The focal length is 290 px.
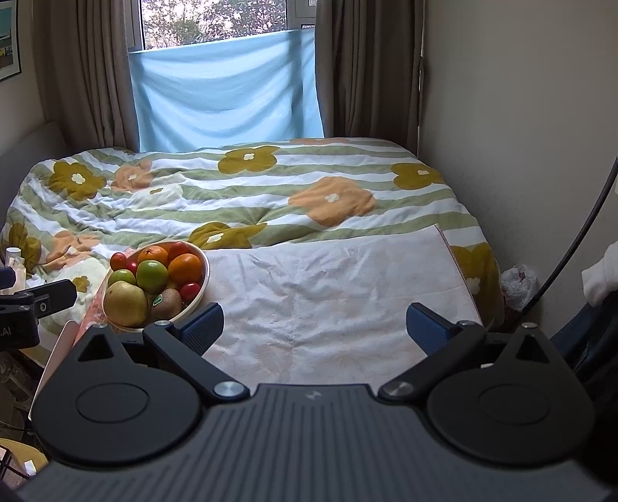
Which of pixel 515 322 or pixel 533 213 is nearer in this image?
pixel 515 322

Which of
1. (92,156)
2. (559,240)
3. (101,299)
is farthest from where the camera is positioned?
(92,156)

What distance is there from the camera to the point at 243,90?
145.0 centimetres

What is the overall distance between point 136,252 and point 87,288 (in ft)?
1.33

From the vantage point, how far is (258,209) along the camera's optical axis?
3.124 feet

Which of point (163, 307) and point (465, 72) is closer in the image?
point (163, 307)

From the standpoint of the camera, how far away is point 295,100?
153.8 centimetres

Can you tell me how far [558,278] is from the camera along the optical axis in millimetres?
633

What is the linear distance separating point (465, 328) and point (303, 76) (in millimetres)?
1669

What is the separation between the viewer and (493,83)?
776mm

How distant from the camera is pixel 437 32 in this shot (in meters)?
1.01

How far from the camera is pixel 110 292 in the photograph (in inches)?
13.16

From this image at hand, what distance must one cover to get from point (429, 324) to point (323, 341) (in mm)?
285

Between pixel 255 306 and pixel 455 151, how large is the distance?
114.2 centimetres

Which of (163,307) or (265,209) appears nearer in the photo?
(163,307)

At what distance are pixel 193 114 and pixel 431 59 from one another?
1.34 metres

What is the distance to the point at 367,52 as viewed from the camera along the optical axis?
1.24m

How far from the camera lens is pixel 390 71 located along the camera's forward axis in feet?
4.28

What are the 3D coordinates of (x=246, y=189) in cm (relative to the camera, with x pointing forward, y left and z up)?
(104.5, 24.5, 18.3)

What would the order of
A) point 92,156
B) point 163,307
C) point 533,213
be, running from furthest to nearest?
1. point 92,156
2. point 533,213
3. point 163,307

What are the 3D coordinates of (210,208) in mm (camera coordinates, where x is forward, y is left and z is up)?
(972, 360, 108)

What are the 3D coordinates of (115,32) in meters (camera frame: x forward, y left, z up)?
(0.952, 1.056, 1.106)

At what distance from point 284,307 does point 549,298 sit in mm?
843
